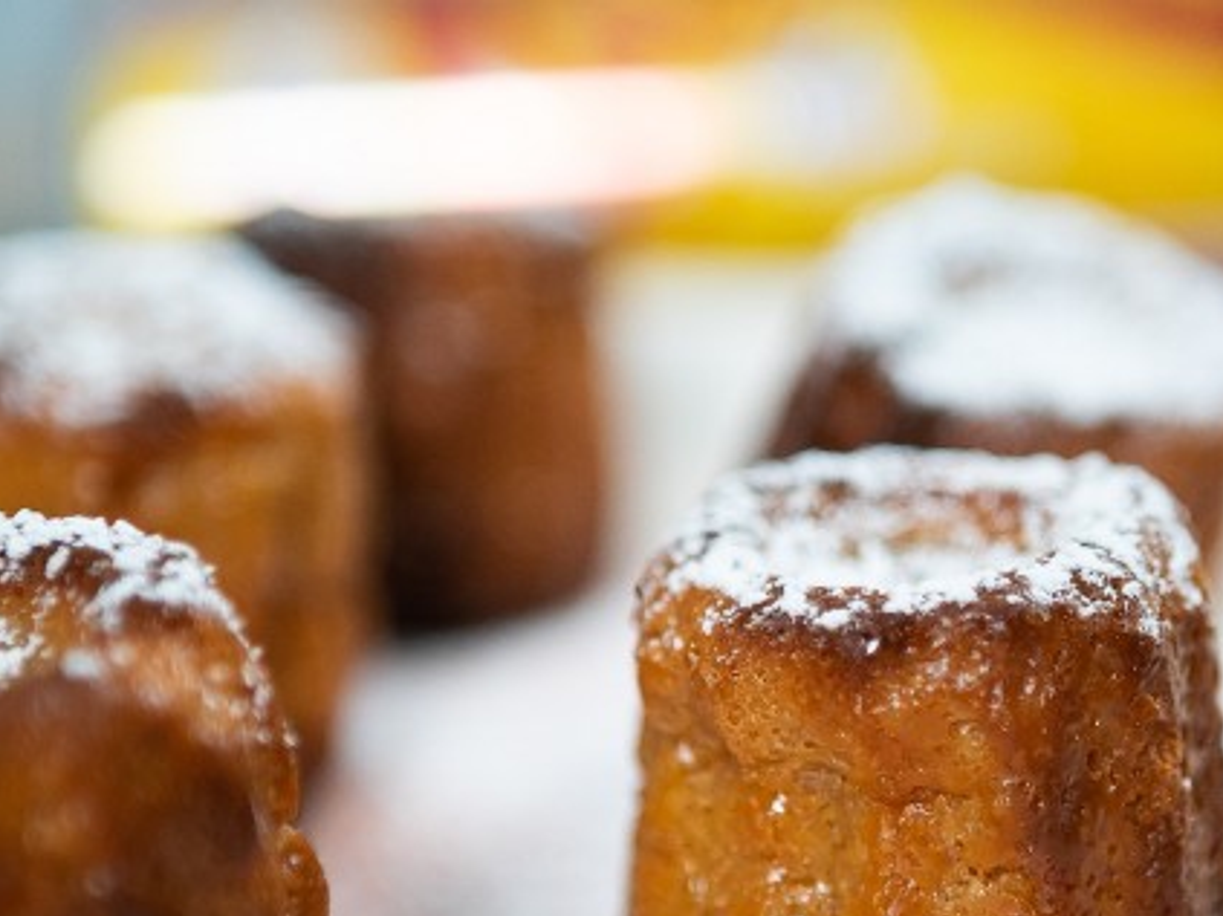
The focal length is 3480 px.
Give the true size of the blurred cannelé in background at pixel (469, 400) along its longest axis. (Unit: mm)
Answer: ~50 millimetres
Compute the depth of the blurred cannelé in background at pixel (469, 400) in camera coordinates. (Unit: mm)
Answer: ~427 millimetres
